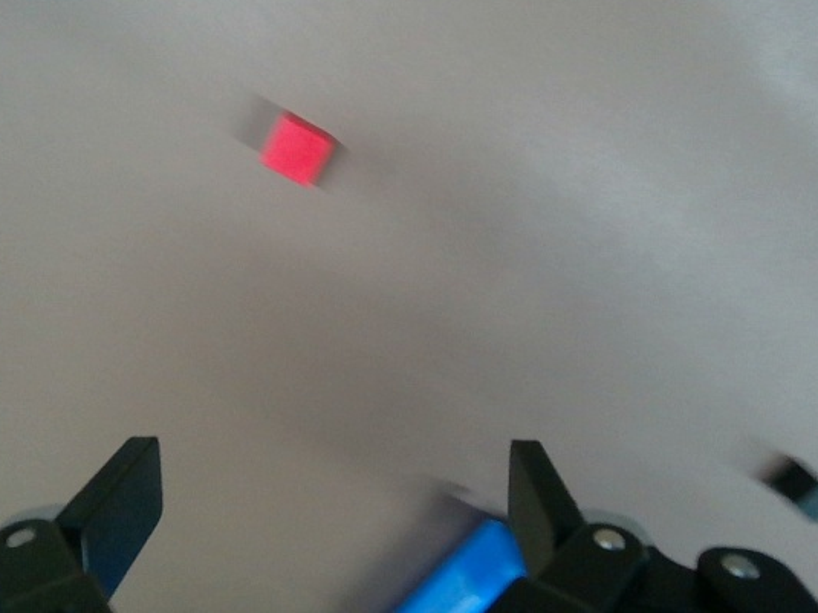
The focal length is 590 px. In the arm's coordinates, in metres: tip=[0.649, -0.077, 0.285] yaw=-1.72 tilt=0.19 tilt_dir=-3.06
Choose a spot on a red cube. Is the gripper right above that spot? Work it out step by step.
Red cube: at (298, 147)
Going straight down, the gripper lands at: (341, 235)
Gap right in the picture ~ -0.025 m
Gap up in the picture ~ 0.067 m
Picture right, in the arm's axes = (cos(yaw), sin(yaw)) = (cos(-1.72), sin(-1.72)) = (-0.149, -0.989)
Picture up, in the arm's axes = (-sin(yaw), cos(yaw)) = (0.989, -0.149)
Move = gap right * picture right + gap up * picture up = -0.025 * (-0.149, -0.989) + 0.067 * (0.989, -0.149) = (0.070, 0.015) m
Goal = tip + move = (0.649, -0.077) + (0.070, 0.015) = (0.719, -0.062) m
Length of the move = sqrt(0.070**2 + 0.015**2) = 0.072 m
Lined up (within 0.02 m)? 0.072 >= 0.02, so no
